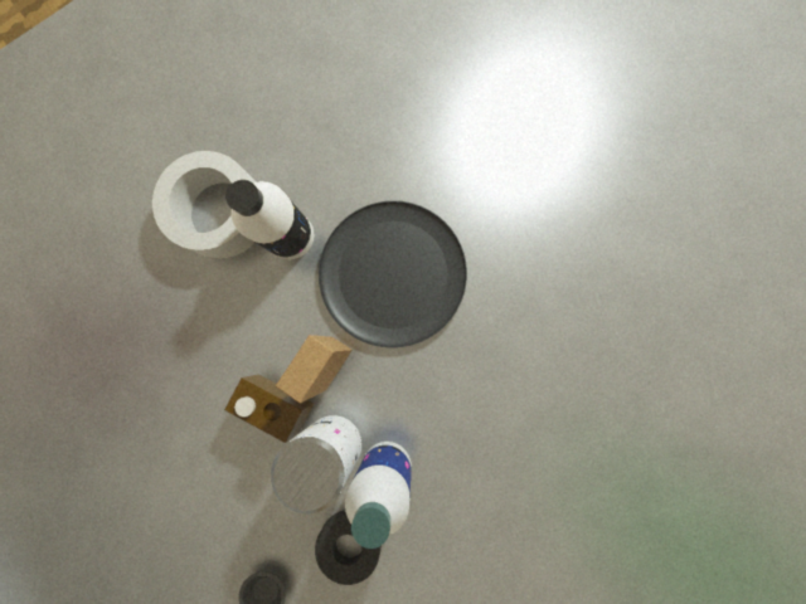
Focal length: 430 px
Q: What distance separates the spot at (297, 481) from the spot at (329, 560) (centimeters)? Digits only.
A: 15.4
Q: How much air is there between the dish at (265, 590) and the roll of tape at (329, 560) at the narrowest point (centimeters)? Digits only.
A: 4.5
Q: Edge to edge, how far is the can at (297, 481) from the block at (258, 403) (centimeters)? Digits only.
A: 0.9
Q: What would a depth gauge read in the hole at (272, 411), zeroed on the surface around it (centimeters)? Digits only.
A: 0.9
